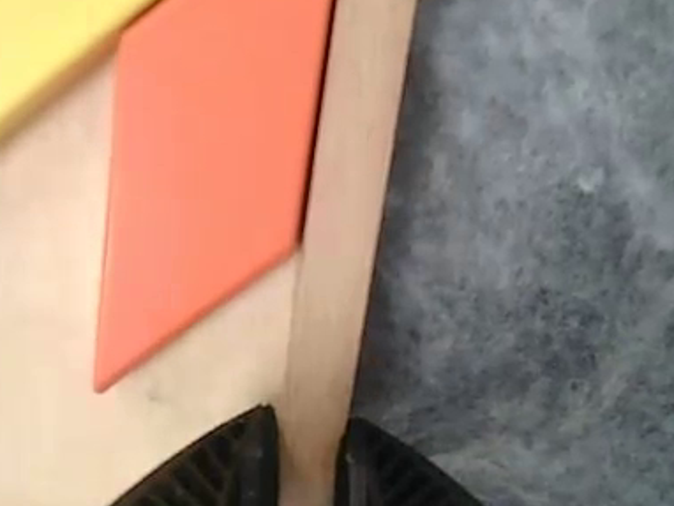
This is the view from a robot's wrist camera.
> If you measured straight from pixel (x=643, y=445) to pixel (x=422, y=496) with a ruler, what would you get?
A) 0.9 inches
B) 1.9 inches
B
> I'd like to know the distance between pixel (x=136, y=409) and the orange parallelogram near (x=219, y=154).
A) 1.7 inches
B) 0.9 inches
A
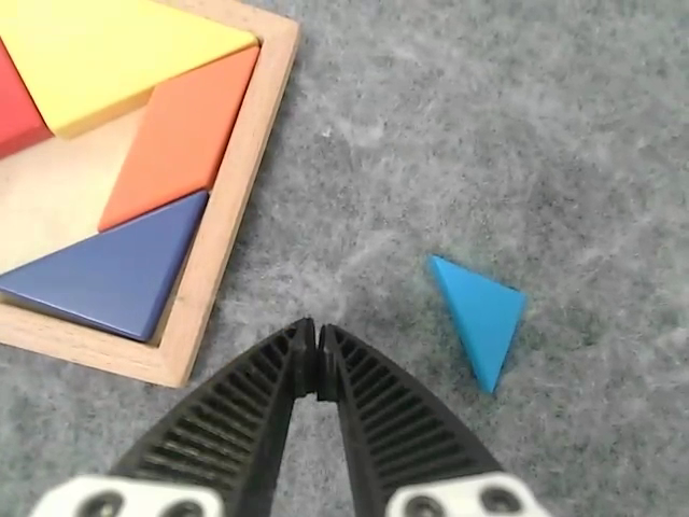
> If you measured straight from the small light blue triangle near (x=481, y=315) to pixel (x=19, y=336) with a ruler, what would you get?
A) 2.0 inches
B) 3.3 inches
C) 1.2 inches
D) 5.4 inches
D
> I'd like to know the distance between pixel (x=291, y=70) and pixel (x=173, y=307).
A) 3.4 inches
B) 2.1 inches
A
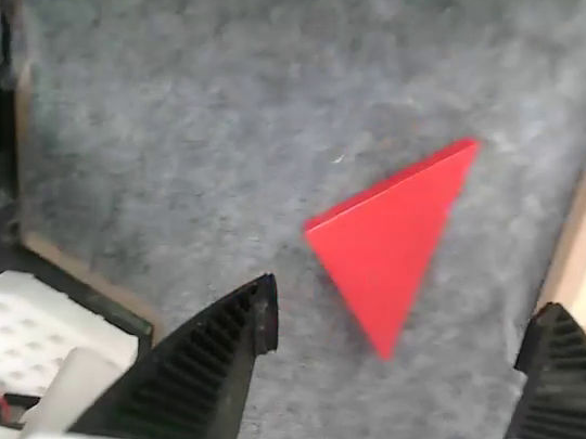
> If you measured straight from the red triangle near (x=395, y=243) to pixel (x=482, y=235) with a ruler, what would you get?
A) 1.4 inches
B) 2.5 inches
A
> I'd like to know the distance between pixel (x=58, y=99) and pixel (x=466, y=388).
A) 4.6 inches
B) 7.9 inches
B
